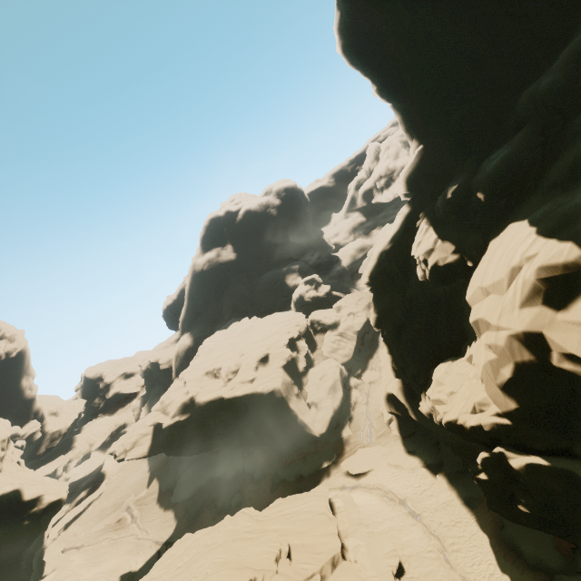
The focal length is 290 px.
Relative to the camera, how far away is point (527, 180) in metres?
15.8

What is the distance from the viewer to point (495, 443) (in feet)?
48.3

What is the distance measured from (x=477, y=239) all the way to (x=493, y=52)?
10.4m

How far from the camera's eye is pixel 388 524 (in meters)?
23.5

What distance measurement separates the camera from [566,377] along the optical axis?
35.8 ft

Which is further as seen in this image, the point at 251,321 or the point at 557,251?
the point at 251,321

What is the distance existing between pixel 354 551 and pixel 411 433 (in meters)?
13.2

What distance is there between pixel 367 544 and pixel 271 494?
18.5m

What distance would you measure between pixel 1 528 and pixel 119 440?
54.5ft

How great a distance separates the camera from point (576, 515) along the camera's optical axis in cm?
1187

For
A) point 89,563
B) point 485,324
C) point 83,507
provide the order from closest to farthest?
point 485,324 → point 89,563 → point 83,507

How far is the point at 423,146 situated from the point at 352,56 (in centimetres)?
856

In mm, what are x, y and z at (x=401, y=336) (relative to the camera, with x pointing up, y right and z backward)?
(-4066, 9863, -25766)

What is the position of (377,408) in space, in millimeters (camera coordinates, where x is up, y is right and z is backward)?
(-15102, 11052, -37031)

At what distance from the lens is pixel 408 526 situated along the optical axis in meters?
22.8

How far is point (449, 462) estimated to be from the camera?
25.3 m

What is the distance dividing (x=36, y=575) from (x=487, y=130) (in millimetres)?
77468

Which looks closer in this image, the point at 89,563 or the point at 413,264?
the point at 413,264

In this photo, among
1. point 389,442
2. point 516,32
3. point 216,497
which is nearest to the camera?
point 516,32

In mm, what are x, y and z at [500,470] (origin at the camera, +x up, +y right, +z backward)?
(-8767, 10224, -14133)

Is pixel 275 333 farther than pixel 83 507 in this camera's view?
No

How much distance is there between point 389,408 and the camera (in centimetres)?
3162

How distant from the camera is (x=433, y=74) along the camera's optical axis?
18109 mm
